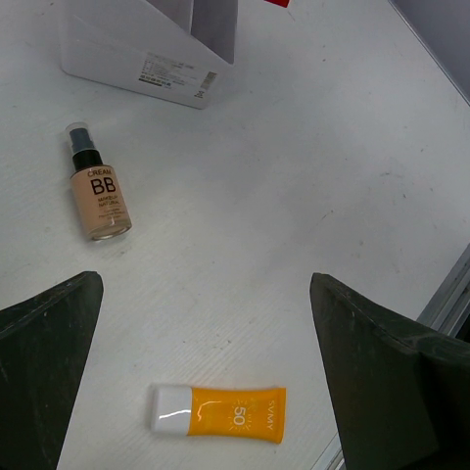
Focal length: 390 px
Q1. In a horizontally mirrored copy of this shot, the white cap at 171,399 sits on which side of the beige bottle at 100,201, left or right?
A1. left

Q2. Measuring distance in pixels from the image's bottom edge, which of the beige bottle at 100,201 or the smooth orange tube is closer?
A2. the smooth orange tube

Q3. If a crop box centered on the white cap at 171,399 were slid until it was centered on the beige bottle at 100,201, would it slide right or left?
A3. left

